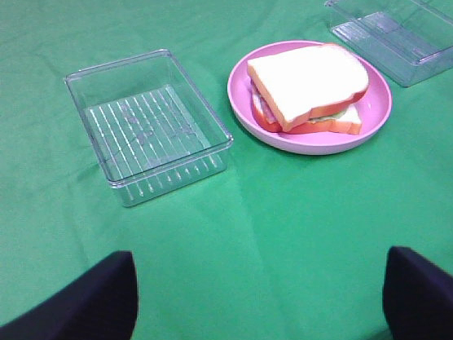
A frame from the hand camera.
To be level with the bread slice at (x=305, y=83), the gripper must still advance 40.1 cm.
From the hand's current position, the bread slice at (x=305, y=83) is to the right.
